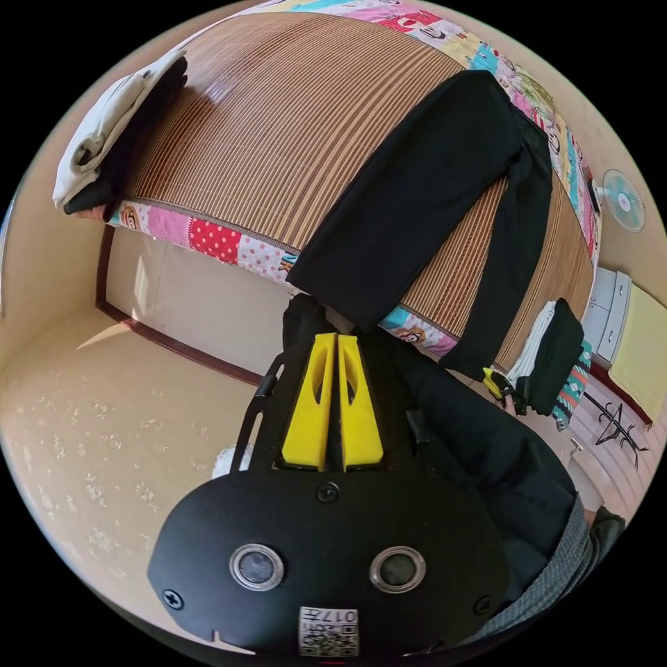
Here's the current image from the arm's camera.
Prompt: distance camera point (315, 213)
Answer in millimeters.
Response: Its depth is about 314 millimeters.

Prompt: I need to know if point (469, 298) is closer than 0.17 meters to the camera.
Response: no

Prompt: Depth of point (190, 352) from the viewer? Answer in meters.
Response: The camera is 1.098 meters from point (190, 352).

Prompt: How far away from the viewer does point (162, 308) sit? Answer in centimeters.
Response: That's 100.7 centimeters.

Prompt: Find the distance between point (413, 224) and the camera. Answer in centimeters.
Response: Approximately 33.1 centimeters.

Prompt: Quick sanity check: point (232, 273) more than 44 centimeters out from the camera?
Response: yes

